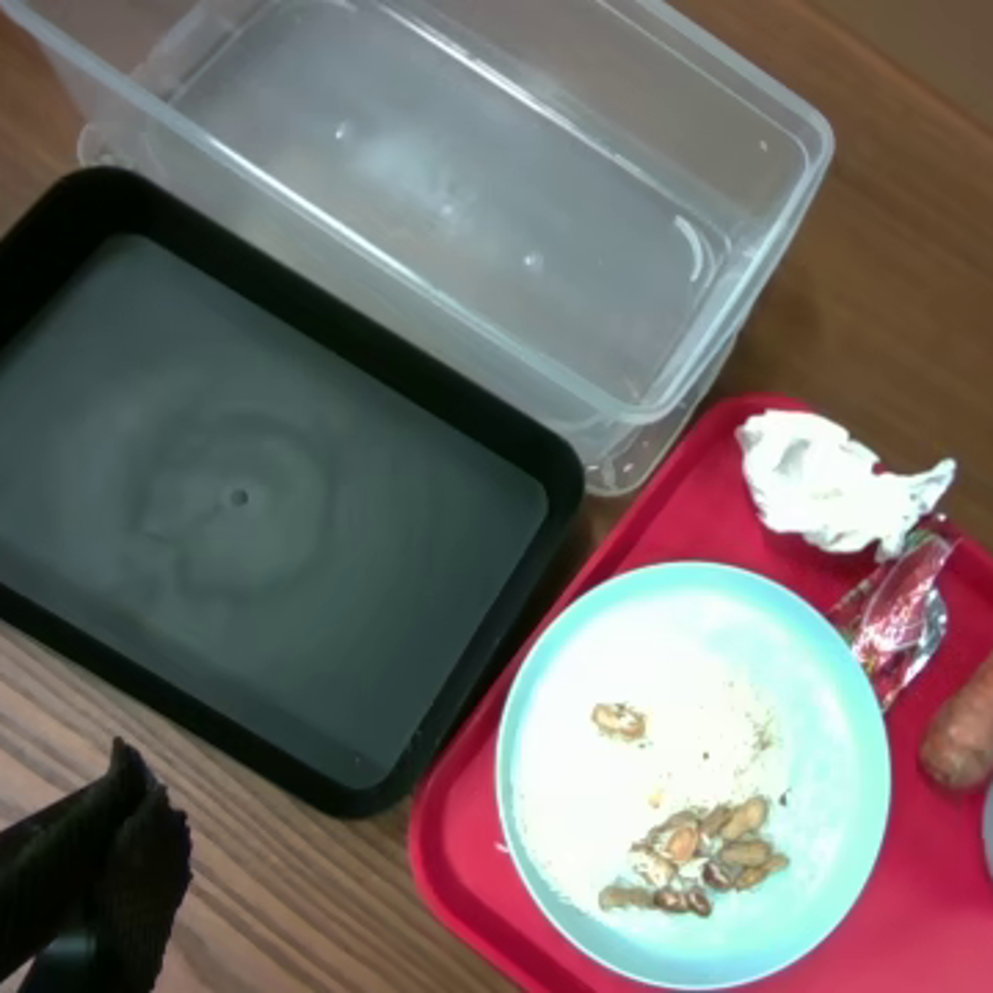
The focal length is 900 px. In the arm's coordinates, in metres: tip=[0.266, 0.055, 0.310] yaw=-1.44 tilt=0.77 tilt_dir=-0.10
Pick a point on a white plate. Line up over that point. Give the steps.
White plate: pixel (690, 773)
Where the gripper would land: (449, 773)
Error right in the image: about 0.109 m
Error up in the image: about 0.001 m
Image right, in the arm's axes = (cos(yaw), sin(yaw)) = (cos(-1.44), sin(-1.44)) = (0.130, -0.991)
Image up, in the arm's axes = (-sin(yaw), cos(yaw)) = (0.991, 0.130)
Move = error right * image right + error up * image up = 0.109 * (0.130, -0.991) + 0.001 * (0.991, 0.130) = (0.015, -0.108) m
Goal = tip + move = (0.266, 0.055) + (0.015, -0.108) = (0.281, -0.053) m
Distance to move = sqrt(0.015^2 + (-0.108)^2) = 0.109 m
Already lined up (within 0.02 m)? 0.109 >= 0.02, so no
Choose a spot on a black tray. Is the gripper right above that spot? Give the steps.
Black tray: pixel (199, 497)
Where the gripper would land: (449, 773)
Error right in the image: about -0.120 m
Error up in the image: about 0.118 m
Image right, in the arm's axes = (cos(yaw), sin(yaw)) = (cos(-1.44), sin(-1.44)) = (0.130, -0.991)
Image up, in the arm's axes = (-sin(yaw), cos(yaw)) = (0.991, 0.130)
Move = error right * image right + error up * image up = -0.120 * (0.130, -0.991) + 0.118 * (0.991, 0.130) = (0.101, 0.134) m
Goal = tip + move = (0.266, 0.055) + (0.101, 0.134) = (0.367, 0.189) m
Distance to move = sqrt(0.101^2 + 0.134^2) = 0.168 m
Lined up (within 0.02 m)? 0.168 >= 0.02, so no
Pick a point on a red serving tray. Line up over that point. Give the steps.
Red serving tray: pixel (470, 861)
Where the gripper would land: (449, 773)
Error right in the image: about 0.011 m
Error up in the image: about -0.038 m
Image right, in the arm's axes = (cos(yaw), sin(yaw)) = (cos(-1.44), sin(-1.44)) = (0.130, -0.991)
Image up, in the arm's axes = (-sin(yaw), cos(yaw)) = (0.991, 0.130)
Move = error right * image right + error up * image up = 0.011 * (0.130, -0.991) + (-0.038) * (0.991, 0.130) = (-0.036, -0.016) m
Goal = tip + move = (0.266, 0.055) + (-0.036, -0.016) = (0.230, 0.039) m
Distance to move = sqrt((-0.036)^2 + (-0.016)^2) = 0.039 m
Already lined up (within 0.02 m)? 0.039 >= 0.02, so no
